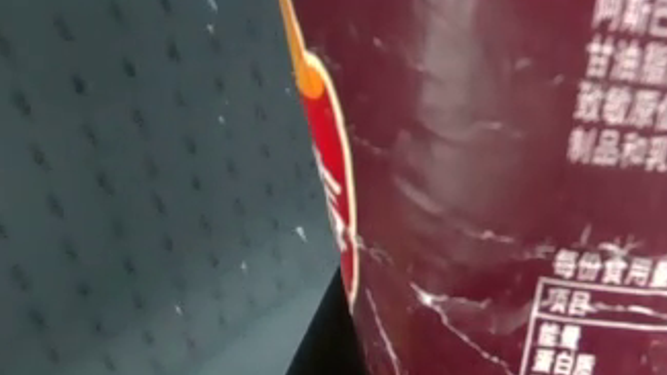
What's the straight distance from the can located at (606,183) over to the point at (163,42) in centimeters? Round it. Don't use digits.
thirty-one centimetres
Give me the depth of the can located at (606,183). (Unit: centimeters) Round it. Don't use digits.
four centimetres
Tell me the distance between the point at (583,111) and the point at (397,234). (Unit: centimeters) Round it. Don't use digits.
two centimetres
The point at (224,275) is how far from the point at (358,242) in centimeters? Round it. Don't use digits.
thirty-six centimetres
